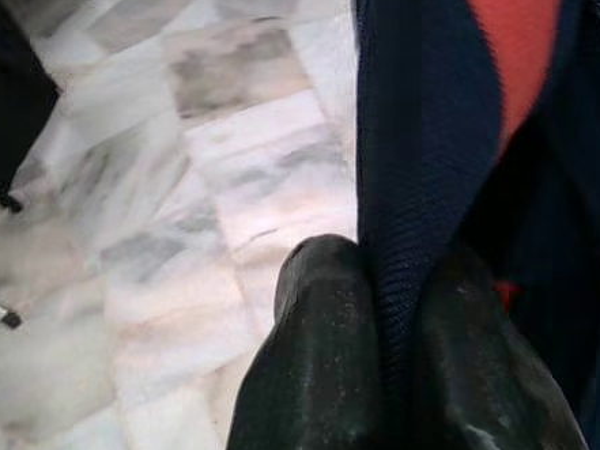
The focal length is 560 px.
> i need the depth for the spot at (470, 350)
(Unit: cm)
5.9 centimeters
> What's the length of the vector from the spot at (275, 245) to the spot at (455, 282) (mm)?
910 millimeters
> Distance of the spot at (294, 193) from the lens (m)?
1.014 meters
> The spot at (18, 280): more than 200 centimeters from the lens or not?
No
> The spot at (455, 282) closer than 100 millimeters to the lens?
Yes
